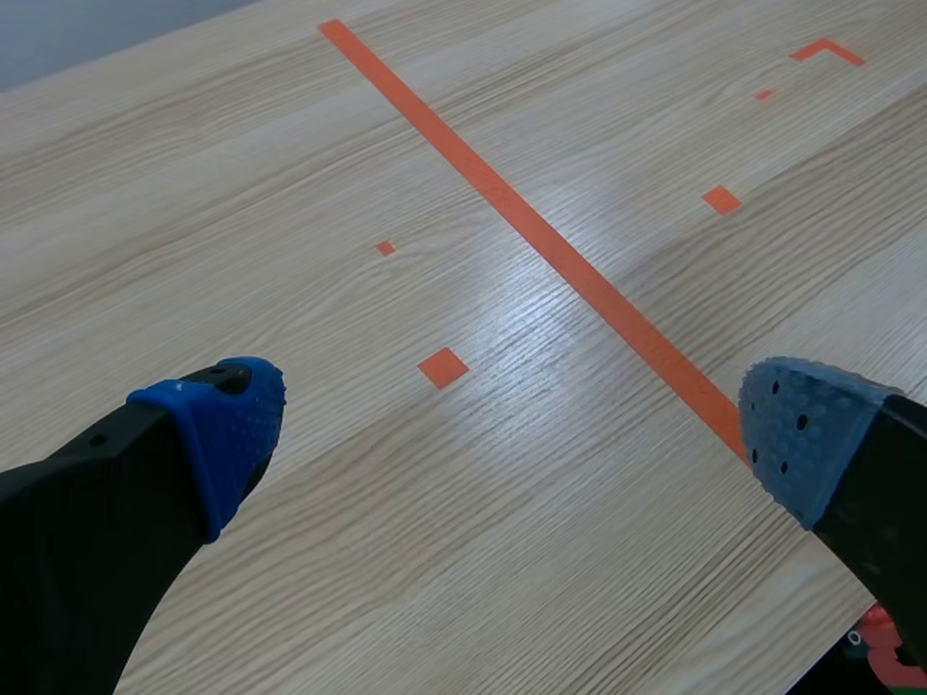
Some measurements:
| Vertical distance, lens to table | 26.8 cm |
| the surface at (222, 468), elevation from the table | 17.7 cm |
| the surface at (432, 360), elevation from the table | 0.0 cm |
